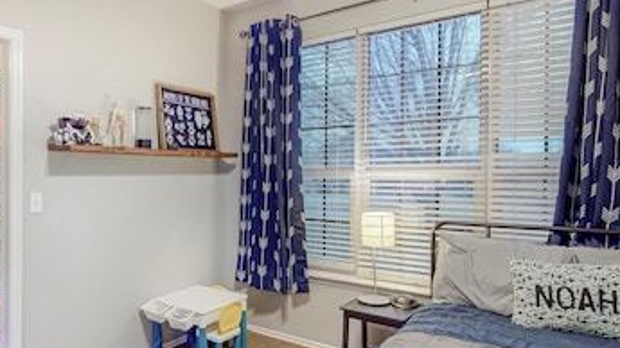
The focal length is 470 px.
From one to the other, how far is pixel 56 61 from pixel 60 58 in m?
0.03

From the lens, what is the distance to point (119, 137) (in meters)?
2.79

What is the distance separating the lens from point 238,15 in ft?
12.6

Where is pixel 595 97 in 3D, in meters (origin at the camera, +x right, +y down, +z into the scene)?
(1.35, -0.36, 2.58)

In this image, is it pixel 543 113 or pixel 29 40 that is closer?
pixel 29 40

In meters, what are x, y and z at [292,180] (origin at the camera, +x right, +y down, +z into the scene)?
(-0.15, 0.05, 3.39)

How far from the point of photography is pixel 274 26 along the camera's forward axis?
3.50 meters

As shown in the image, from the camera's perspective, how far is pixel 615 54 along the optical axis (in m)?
2.52

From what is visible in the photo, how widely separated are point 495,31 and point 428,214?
1126mm

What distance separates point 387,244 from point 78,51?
2169 millimetres

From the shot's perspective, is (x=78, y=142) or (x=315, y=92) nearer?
(x=78, y=142)

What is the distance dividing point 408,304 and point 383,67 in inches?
61.0

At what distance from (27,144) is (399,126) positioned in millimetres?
2269

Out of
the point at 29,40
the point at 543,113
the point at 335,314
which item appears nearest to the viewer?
the point at 29,40

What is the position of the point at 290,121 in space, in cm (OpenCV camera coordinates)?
(-17, -37, 340)

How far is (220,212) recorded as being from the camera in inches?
148

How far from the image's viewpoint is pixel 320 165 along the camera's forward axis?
3531 mm

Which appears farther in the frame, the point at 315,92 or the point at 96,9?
the point at 315,92

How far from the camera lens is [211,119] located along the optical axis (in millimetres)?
3630

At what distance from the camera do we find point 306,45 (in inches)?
141

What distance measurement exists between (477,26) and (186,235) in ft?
7.68

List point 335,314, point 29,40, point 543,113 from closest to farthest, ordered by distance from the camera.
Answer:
point 29,40 → point 543,113 → point 335,314

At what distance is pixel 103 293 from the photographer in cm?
274
